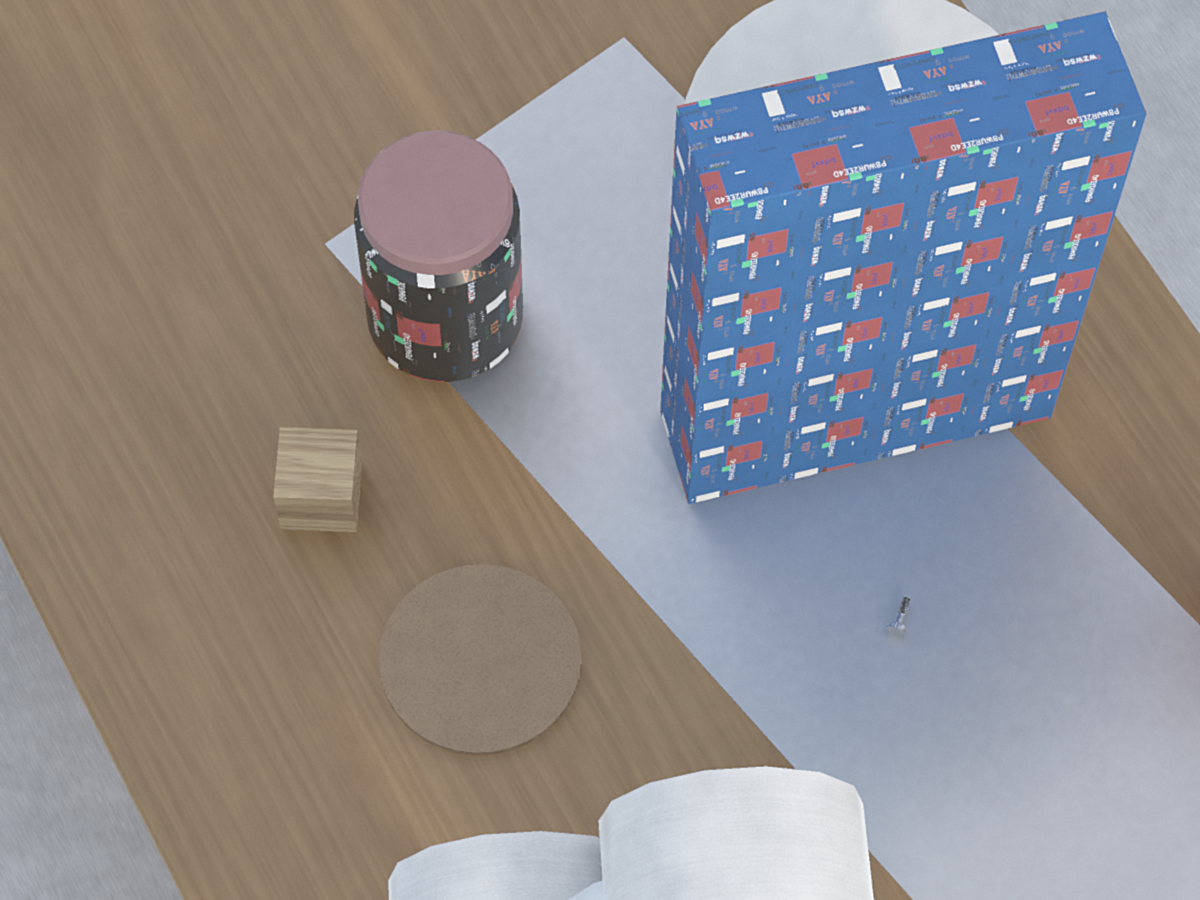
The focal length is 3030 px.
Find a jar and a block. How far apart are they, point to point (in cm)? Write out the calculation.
Jar: at (440, 256), depth ≈ 145.7 cm
Block: at (318, 479), depth ≈ 150.2 cm
Gap in the image plane ≈ 12.5 cm
Depth gap = 150.2 - 145.7 = 4.5 cm
Distance = sqrt(gap in the image plane^2 + depth gap^2) = sqrt(12.5^2 + 4.5^2) = 13.3 cm
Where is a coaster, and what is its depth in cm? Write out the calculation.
Pixel: (480, 659)
Opposite edges: (379, 659), (580, 659)
Apparent size = 580 - 379 = 201 px
Physical size ≈ 9.9 cm
Depth = focal length * physical size / apparent size = 3030 * 9.9 / 201 = 149.2 cm
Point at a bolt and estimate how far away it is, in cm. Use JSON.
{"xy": [899, 619], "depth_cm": 150.5}
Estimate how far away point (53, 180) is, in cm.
162.1
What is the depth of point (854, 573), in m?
1.523
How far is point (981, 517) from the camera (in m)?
1.537
